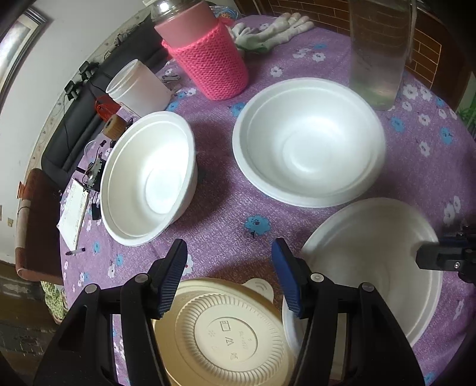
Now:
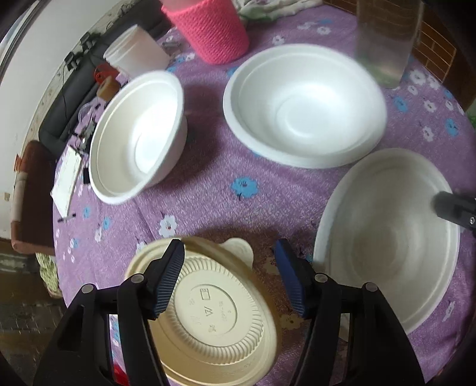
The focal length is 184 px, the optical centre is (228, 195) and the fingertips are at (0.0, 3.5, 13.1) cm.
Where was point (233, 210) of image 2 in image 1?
[248, 247]
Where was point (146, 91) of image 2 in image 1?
[153, 131]
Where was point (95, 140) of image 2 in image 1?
[104, 179]
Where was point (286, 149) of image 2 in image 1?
[294, 188]
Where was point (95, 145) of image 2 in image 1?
[105, 184]
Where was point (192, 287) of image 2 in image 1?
[211, 320]
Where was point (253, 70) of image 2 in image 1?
[258, 108]
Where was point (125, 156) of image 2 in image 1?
[137, 197]
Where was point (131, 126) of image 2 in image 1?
[139, 166]
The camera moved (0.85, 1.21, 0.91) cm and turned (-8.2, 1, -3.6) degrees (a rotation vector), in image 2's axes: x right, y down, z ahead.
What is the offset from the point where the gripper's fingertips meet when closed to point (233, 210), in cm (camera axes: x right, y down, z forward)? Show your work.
Same point in image 1: (248, 247)
Lens distortion: too large to triangulate
Depth: about 15.9 cm
Right of the camera = (x - centre x) * depth / focal length = (233 - 228) * 15.9 / 184 = 0.4 cm
Down from the camera = (y - centre y) * depth / focal length = (210 - 195) * 15.9 / 184 = 1.3 cm
From the fingertips = (right, down, depth) - fingertips = (0.4, 1.3, 15.9) - (0.0, 3.5, 13.1) = (0.4, -2.2, 2.8) cm
Between the fingers? no
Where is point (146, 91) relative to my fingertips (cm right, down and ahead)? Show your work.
Same point in image 1: (153, 131)
Lens distortion: too large to triangulate
Depth: about 17.4 cm
Right of the camera: about -9.6 cm
Down from the camera: about -12.2 cm
From the fingertips = (right, down, depth) - fingertips = (-9.6, -12.2, 17.4) - (0.0, 3.5, 13.1) = (-9.6, -15.7, 4.3) cm
Between the fingers? no
